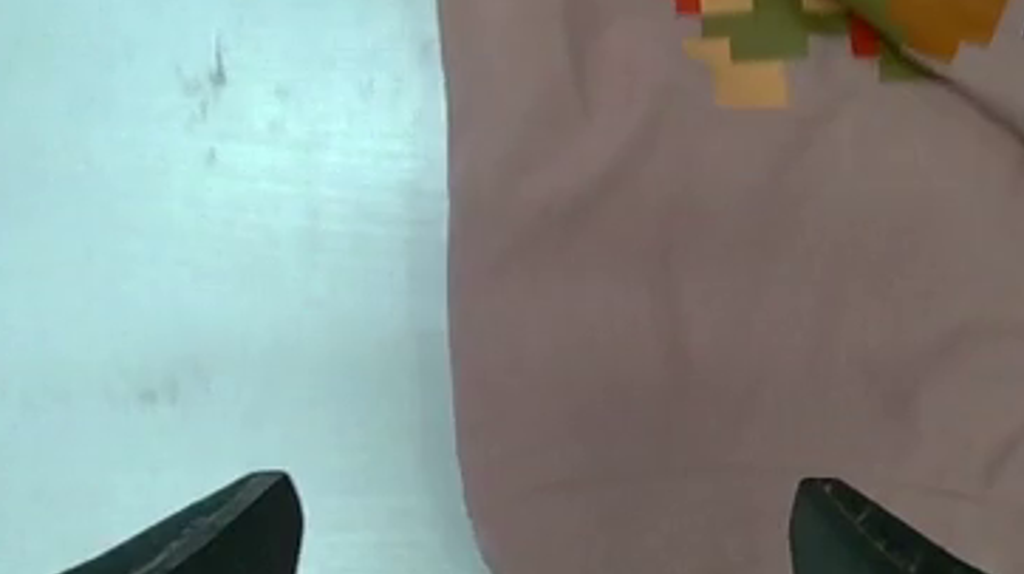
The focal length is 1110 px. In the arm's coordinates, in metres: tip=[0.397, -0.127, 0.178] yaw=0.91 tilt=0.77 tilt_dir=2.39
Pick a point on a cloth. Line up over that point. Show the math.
Cloth: pixel (762, 255)
Where the gripper would land: (518, 368)
Offset right in the image ≈ 0.067 m
Offset up in the image ≈ 0.032 m
Image right, in the arm's axes = (cos(yaw), sin(yaw)) = (cos(0.91), sin(0.91)) = (0.614, 0.790)
Image up, in the arm's axes = (-sin(yaw), cos(yaw)) = (-0.790, 0.614)
Move = offset right × image right + offset up × image up = 0.067 × (0.614, 0.790) + 0.032 × (-0.790, 0.614) = (0.016, 0.073) m
New position = tip + move = (0.397, -0.127) + (0.016, 0.073) = (0.413, -0.054) m
Distance to move = √(0.016² + 0.073²) = 0.075 m
Lined up before moving (within 0.02 m)? 0.075 ≥ 0.02, so no
